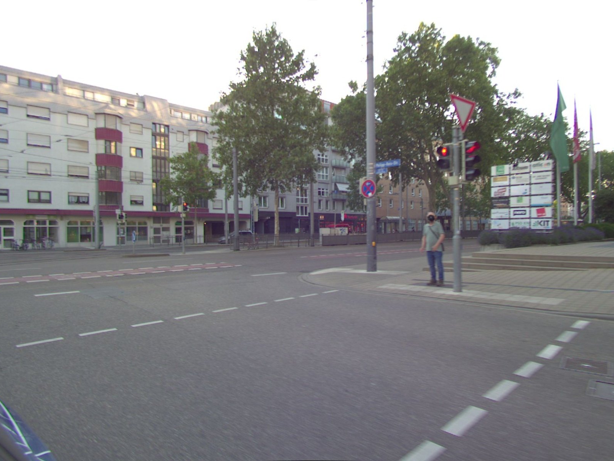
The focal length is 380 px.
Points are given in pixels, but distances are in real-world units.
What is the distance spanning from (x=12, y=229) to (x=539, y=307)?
49.7 meters

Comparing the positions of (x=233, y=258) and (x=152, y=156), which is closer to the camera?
(x=233, y=258)

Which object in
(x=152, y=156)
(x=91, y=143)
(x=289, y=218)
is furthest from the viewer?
(x=289, y=218)

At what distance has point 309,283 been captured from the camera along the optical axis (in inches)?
437

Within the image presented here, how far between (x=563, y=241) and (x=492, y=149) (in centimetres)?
2741

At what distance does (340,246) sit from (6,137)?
33879 millimetres

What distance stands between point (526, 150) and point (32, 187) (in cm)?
6221

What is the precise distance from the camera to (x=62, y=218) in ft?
133

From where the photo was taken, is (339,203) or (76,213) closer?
(76,213)

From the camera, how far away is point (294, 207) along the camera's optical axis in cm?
6163

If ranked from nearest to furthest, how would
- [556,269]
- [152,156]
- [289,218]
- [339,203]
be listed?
1. [556,269]
2. [152,156]
3. [289,218]
4. [339,203]

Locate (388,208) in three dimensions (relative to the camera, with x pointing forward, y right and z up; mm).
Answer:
(78387, 16809, 4468)

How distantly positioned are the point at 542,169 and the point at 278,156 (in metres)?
14.6

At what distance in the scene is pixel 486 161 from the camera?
131 ft

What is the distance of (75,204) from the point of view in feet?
136

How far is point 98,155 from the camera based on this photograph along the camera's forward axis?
42.6 meters

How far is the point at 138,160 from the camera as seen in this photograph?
1800 inches

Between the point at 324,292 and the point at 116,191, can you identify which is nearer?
the point at 324,292

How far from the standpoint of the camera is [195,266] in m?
16.5

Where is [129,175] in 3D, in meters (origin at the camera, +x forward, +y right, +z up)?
(45.08, -20.63, 6.25)

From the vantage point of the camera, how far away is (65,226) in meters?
40.8

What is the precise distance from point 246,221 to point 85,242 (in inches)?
807

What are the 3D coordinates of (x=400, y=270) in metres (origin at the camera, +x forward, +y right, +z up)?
(13.50, 3.32, -1.38)
